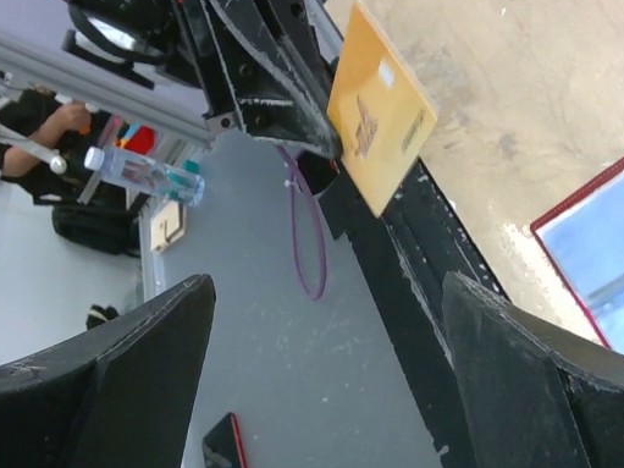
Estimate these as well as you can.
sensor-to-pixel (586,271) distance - 31.3cm.
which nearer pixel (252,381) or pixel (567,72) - Pixel (567,72).
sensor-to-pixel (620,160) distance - 31.7cm.
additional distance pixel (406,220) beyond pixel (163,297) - 33.8cm.
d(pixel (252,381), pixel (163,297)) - 49.1cm.
